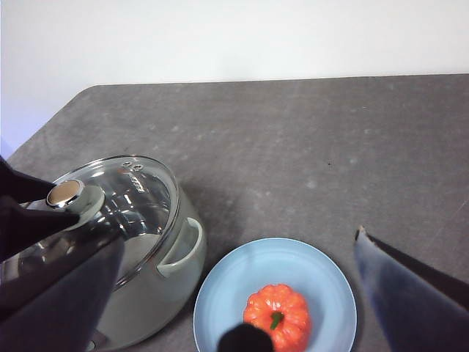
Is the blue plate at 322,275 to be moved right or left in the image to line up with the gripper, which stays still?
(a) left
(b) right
(a)
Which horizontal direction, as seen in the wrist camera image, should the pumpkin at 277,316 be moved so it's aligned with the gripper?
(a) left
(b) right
(a)
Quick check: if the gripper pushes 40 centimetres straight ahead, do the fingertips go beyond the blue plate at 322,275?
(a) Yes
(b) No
(a)
